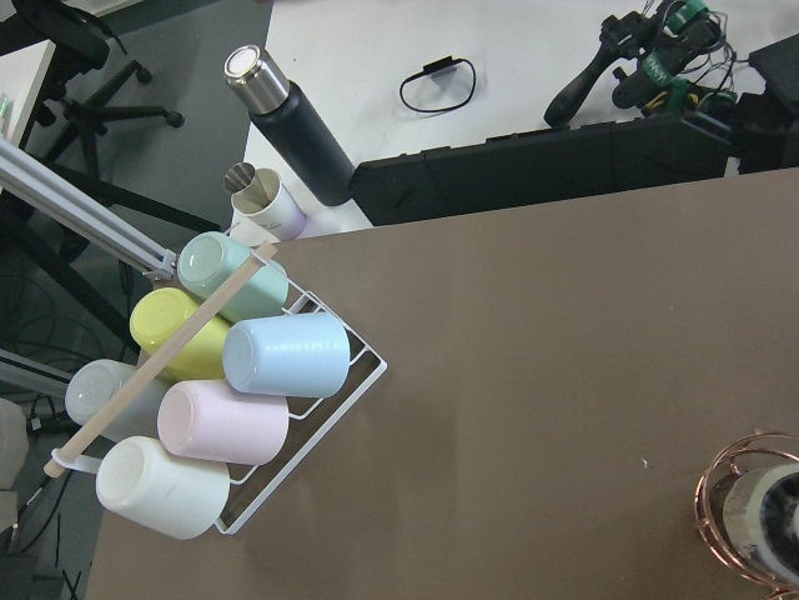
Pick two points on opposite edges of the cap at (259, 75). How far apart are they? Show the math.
Real size: about 5.4 cm
Edge pixels: (237, 94), (275, 63)
Apparent size = sqrt((275 - 237)^2 + (94 - 63)^2) = 49 px
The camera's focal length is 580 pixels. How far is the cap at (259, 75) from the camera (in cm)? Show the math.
Depth = focal length * real size / apparent size = 580 * 5.4 / 49 = 63.9 cm
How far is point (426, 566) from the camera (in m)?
0.495
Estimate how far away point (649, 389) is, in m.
0.489
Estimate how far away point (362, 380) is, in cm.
58.3
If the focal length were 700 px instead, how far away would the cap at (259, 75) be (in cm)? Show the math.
Depth = focal length * real size / apparent size = 700 * 5.4 / 49 = 77.1 cm
